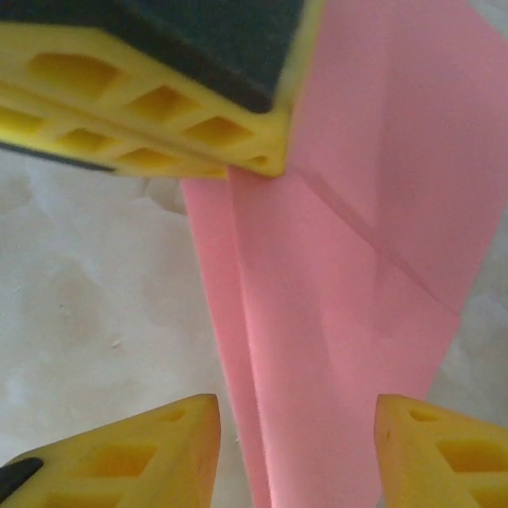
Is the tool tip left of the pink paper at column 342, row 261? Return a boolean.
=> true
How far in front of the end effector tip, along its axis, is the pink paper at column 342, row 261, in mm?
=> 42 millimeters
